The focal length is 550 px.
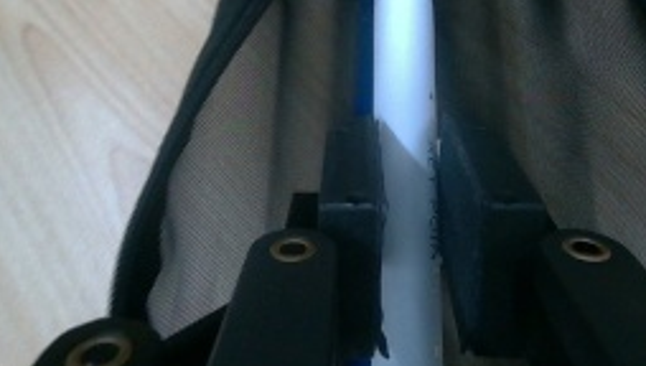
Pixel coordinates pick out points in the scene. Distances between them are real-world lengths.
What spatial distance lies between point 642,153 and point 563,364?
0.108 m

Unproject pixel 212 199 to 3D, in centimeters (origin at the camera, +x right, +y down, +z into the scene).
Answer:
(-3.3, 0.5, 16.8)

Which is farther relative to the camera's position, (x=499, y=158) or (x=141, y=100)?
(x=141, y=100)

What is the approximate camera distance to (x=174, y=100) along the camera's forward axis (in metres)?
0.178

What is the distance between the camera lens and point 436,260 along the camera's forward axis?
0.313ft

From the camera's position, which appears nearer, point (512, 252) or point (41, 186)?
point (512, 252)

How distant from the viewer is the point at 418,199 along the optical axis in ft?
0.318

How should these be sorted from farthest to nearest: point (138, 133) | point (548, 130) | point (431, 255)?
point (138, 133)
point (548, 130)
point (431, 255)

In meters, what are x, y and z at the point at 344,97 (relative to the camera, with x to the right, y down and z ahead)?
(0.007, -0.026, 0.168)

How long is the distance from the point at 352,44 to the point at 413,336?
0.106m

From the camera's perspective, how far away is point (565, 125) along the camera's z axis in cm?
15.5

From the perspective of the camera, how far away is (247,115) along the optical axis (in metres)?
0.172

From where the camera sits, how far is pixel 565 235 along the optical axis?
0.073 m

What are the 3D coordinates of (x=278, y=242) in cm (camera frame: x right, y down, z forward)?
(-0.6, 0.8, 7.5)

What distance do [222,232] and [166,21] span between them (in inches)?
2.93

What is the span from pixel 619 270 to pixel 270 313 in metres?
0.042

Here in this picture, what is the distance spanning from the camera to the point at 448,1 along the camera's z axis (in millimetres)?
169

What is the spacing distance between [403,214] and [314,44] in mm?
93

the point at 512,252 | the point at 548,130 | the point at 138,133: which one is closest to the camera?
the point at 512,252

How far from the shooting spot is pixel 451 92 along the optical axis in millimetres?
163

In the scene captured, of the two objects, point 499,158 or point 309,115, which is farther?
point 309,115

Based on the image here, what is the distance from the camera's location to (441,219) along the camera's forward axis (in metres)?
0.096

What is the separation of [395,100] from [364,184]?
0.028 m
